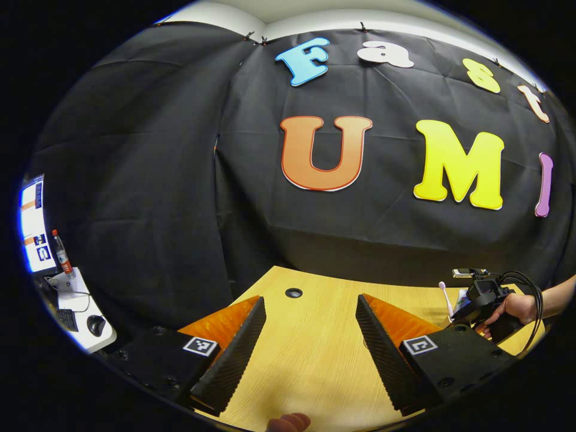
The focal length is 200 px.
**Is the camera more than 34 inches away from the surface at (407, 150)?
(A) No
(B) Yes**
A

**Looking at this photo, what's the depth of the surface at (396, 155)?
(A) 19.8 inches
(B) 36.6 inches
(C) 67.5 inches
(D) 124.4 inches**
A

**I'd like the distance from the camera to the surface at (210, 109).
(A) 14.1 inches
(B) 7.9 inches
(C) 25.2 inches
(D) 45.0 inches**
C

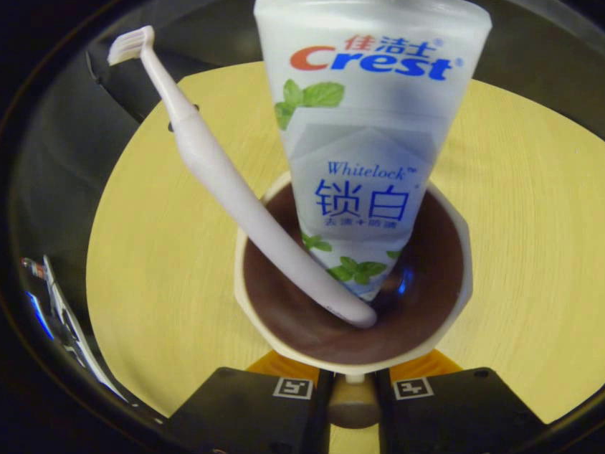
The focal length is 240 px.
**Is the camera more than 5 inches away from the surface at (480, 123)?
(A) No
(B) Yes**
B

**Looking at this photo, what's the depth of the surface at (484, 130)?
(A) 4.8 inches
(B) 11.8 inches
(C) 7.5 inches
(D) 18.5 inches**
C

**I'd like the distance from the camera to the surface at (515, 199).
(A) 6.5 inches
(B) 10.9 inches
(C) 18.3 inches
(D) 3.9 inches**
A

